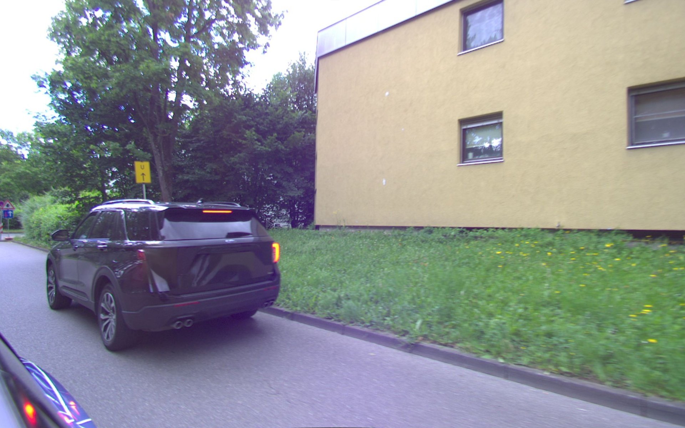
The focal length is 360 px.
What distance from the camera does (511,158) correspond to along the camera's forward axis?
7.90 m

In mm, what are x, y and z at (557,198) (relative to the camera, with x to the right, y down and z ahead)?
(4534, -289, 7314)

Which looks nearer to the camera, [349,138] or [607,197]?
[607,197]

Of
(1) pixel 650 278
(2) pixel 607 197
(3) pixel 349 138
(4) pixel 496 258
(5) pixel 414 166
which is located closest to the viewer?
(1) pixel 650 278

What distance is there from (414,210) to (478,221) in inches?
67.6

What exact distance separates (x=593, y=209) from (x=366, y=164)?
18.6ft

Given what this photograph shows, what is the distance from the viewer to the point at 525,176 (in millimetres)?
7711

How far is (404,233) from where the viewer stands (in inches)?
352

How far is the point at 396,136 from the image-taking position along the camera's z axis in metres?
9.97

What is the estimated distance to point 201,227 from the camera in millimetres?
4011

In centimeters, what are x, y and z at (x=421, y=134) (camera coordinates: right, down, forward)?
(223, -201, 946)

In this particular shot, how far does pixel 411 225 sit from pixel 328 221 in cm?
295

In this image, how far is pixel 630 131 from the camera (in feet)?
21.7

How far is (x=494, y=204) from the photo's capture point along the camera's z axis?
815 cm

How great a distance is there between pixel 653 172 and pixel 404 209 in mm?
5125

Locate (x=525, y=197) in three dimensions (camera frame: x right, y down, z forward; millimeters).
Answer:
(4096, -315, 7730)

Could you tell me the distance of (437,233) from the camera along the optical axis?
28.0ft

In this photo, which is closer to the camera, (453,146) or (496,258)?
(496,258)

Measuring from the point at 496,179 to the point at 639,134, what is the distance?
8.47 ft

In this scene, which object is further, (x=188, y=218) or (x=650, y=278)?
(x=650, y=278)

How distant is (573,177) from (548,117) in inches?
52.6

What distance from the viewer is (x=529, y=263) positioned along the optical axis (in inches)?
225

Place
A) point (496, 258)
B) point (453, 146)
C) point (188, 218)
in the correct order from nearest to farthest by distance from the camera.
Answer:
1. point (188, 218)
2. point (496, 258)
3. point (453, 146)
